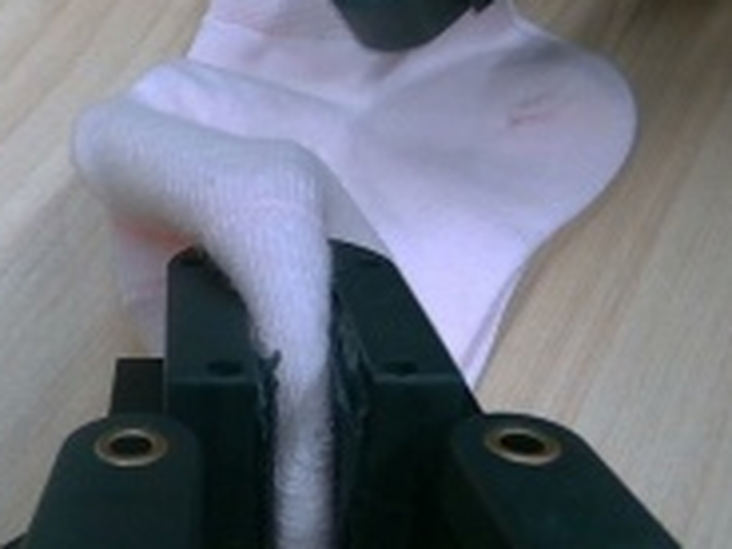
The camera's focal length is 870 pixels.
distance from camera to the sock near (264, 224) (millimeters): 95
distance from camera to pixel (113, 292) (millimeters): 160
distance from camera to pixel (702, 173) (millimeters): 215
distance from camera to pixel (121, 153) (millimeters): 101
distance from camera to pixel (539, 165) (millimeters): 199
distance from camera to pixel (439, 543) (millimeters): 80
